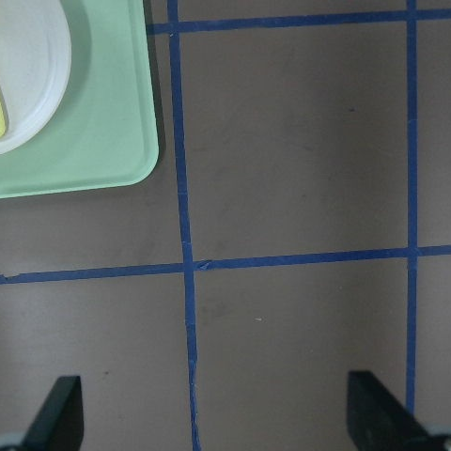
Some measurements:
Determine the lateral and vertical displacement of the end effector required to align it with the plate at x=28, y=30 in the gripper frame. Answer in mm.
156 left; 215 up
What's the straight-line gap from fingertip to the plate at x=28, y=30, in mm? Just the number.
379
